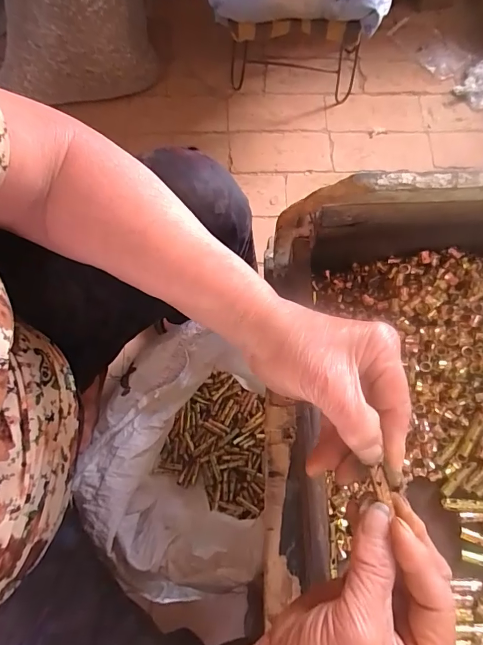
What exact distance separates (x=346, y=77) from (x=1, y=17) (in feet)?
2.854

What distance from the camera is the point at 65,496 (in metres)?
0.377

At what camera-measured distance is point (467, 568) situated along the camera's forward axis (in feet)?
1.081

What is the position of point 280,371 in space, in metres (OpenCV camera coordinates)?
(0.024, 0.029, 0.241)

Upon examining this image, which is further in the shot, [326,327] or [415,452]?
[415,452]

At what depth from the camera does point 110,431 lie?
1.702 feet

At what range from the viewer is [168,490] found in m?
0.645

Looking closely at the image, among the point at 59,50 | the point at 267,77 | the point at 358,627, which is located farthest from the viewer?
the point at 267,77

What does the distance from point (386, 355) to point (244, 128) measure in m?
0.893

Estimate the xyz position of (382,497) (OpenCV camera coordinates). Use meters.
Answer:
(0.080, 0.100, 0.231)

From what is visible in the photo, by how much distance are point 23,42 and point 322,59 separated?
0.710 m

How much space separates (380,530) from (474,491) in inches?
6.83

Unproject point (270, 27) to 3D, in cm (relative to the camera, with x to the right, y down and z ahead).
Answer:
(5.8, -59.5, 80.0)

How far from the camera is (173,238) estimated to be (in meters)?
0.284

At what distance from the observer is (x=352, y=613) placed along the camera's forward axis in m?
0.203

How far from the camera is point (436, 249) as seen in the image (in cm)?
34.2

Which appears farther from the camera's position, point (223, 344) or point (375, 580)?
point (223, 344)

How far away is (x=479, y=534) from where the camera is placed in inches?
13.23

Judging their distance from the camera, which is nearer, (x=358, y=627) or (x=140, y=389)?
(x=358, y=627)

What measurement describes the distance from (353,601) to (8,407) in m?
0.282

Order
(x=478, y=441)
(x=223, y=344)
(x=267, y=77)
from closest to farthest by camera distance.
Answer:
(x=478, y=441)
(x=223, y=344)
(x=267, y=77)

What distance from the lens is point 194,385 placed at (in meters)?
0.544
